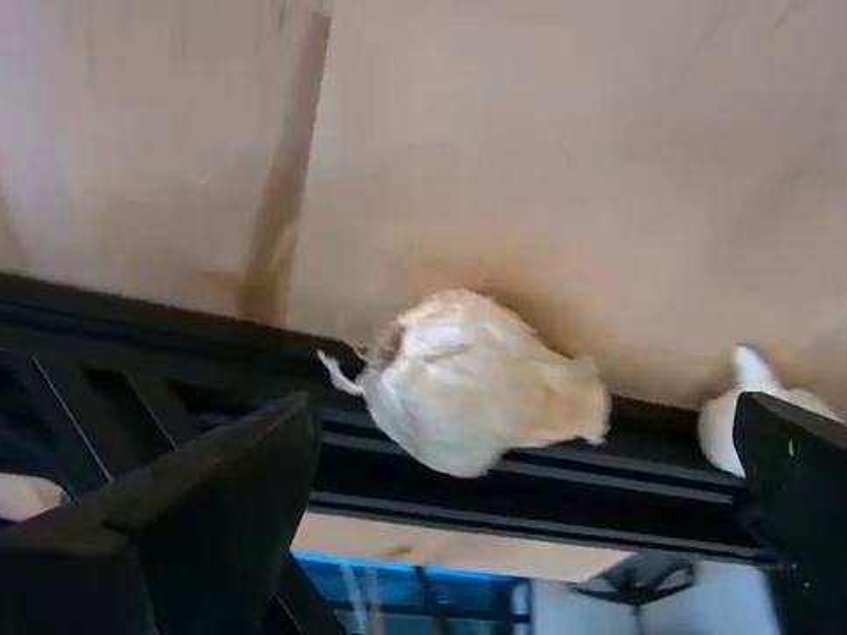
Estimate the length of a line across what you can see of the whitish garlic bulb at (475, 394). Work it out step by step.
Real size ≈ 3.9 cm
Opposite edges: (424, 298), (505, 451)
Size in the image = √((505 − 424)² + (451 − 298)²) = 173 px
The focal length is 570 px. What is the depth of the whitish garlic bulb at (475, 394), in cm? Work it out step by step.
Distance from the camera = focal length × real size ÷ size in the image = 570 × 3.9 ÷ 173 = 12.8 cm
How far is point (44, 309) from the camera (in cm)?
13.1
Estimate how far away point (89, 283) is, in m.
0.13
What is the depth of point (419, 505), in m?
0.18
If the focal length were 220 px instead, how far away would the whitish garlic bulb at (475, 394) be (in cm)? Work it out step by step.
Distance from the camera = focal length × real size ÷ size in the image = 220 × 3.9 ÷ 173 = 5.0 cm
